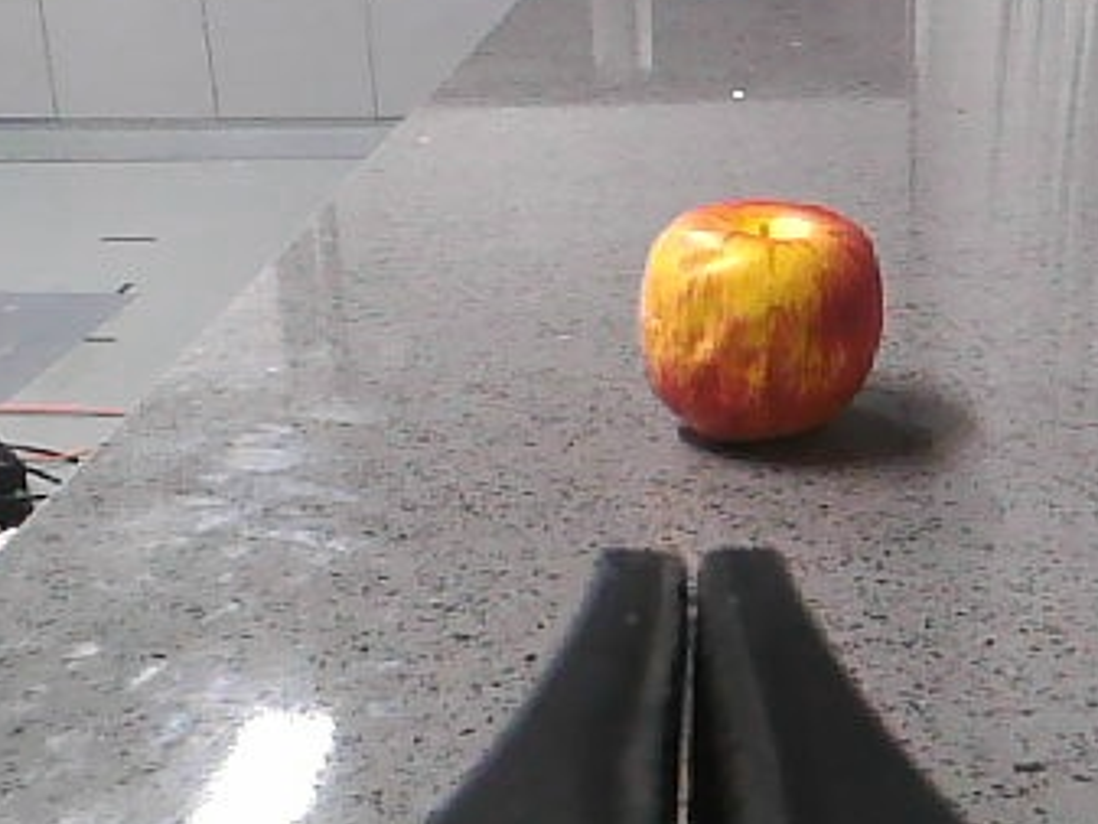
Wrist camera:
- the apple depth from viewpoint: 17.2 in
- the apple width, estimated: 2.7 in
